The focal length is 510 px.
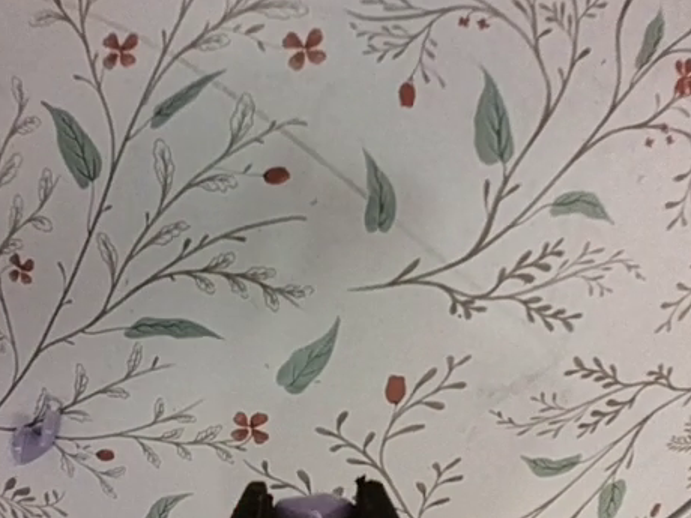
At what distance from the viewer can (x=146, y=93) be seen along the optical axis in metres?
0.15

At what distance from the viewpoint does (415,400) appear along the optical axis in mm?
179

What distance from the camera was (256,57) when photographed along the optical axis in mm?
153

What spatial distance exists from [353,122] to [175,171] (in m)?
0.06

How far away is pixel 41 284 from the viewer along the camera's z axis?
16.4 cm

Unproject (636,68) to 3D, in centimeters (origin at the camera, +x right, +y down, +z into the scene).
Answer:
(10.8, -6.8, 15.9)

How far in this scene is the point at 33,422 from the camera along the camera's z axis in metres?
0.17

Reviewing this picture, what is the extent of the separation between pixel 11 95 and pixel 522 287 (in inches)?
7.66

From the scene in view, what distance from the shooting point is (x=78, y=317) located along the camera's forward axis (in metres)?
0.17

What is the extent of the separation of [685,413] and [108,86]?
0.874 ft

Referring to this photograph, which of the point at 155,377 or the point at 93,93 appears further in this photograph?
the point at 155,377

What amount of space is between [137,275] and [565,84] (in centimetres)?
16.1

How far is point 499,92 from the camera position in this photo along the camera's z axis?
15.9cm

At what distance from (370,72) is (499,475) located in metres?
0.16

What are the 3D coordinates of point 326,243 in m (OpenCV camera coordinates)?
(-0.006, -0.005, 0.166)

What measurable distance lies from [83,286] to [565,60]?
186mm

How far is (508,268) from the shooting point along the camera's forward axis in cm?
17.1

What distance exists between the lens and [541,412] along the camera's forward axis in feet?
0.60

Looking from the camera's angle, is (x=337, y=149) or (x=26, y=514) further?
(x=26, y=514)

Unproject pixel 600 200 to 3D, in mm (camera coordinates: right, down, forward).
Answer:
(91, -20, 168)

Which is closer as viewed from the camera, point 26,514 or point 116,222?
point 116,222
